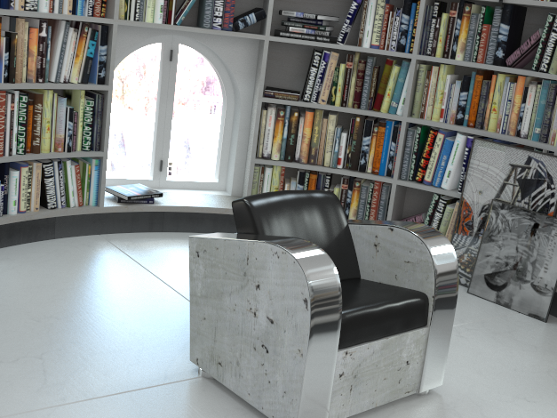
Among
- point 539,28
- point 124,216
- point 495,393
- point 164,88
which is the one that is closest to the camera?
point 495,393

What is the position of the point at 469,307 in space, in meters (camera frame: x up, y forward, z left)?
(-0.53, 4.31, -1.04)

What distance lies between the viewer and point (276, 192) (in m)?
3.27

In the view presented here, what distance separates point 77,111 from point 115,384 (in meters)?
2.03

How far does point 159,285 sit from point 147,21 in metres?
1.60

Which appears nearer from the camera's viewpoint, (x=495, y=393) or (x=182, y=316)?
(x=495, y=393)

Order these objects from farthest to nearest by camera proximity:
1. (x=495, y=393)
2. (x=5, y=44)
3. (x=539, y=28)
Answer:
(x=539, y=28)
(x=5, y=44)
(x=495, y=393)

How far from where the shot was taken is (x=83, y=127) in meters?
4.55

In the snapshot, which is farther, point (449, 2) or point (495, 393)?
point (449, 2)

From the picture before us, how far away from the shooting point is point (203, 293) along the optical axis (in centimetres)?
308

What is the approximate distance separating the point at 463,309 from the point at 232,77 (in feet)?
7.06

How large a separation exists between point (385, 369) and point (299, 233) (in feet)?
2.08

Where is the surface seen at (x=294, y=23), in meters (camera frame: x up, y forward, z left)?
(1.15, 4.84, -0.10)

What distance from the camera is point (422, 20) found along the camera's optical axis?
183 inches

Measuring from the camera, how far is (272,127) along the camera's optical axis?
4.95 metres

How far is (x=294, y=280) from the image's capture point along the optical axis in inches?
105

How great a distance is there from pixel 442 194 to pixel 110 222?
6.62ft

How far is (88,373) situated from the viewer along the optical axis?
305 centimetres

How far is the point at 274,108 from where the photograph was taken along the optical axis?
4.91m

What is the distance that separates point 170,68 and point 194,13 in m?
0.41

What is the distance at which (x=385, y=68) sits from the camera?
4810 mm

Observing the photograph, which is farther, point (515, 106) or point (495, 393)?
point (515, 106)

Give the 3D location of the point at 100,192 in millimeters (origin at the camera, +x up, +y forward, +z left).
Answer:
(98, 4682, 1059)
